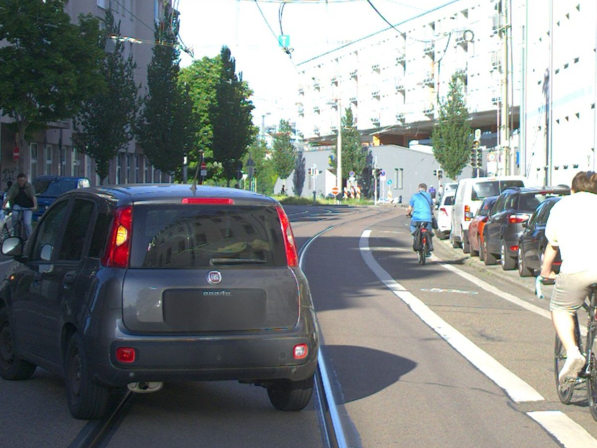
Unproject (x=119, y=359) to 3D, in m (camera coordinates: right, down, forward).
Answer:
(-1.10, 0.83, 10.56)

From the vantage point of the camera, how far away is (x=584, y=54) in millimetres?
52720

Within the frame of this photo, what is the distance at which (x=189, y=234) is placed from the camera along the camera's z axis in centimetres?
1077

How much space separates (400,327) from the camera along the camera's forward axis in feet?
63.1

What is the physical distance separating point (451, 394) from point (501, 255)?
23690 millimetres

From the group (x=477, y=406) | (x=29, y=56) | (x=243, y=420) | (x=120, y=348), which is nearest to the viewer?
(x=120, y=348)

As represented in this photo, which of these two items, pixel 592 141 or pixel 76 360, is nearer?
pixel 76 360

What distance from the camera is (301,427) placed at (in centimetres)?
1108

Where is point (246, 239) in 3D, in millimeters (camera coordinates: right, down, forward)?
(-345, 103, 11503)

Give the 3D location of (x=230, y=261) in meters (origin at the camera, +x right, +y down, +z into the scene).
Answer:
(-0.43, 0.24, 10.96)

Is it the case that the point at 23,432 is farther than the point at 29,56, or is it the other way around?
the point at 29,56

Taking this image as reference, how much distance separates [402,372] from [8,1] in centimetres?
5019

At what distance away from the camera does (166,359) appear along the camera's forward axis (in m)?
10.5

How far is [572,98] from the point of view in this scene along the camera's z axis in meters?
55.1

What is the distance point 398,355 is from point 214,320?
17.7ft

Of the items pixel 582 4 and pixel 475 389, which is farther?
pixel 582 4

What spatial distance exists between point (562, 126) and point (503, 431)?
4819 cm

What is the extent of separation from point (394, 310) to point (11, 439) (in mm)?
11681

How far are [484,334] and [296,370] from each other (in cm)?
808

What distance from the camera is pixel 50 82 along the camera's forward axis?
177 feet

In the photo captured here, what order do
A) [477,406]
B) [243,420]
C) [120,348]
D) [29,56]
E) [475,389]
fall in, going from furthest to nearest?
[29,56]
[475,389]
[477,406]
[243,420]
[120,348]

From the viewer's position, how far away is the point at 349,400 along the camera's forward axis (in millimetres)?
12312

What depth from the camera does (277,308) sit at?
10897 millimetres
